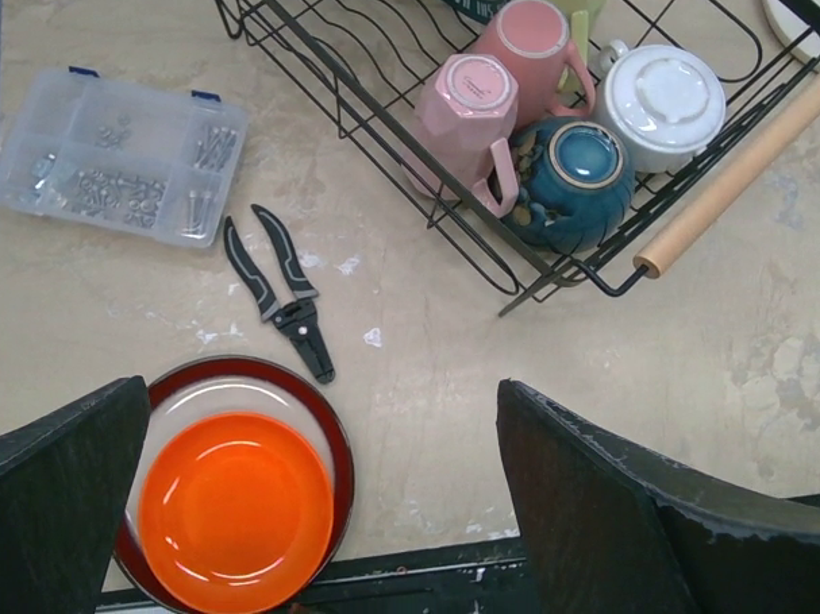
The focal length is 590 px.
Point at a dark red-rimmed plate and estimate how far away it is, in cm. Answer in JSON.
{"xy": [196, 371], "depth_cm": 48.9}
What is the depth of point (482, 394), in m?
0.509
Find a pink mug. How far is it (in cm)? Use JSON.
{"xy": [526, 39], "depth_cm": 45.2}
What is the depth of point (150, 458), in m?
0.474
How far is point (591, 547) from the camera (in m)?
0.091
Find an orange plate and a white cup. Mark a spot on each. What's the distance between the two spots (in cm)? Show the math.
Orange plate: pixel (235, 502), depth ≈ 46.7 cm
White cup: pixel (662, 104), depth ≈ 49.5 cm
Difference in the image plane ≈ 48.8 cm
Depth difference = 49.5 - 46.7 = 2.8 cm
Distance = sqrt(difference in the image plane^2 + depth difference^2) = sqrt(48.8^2 + 2.8^2) = 48.9 cm
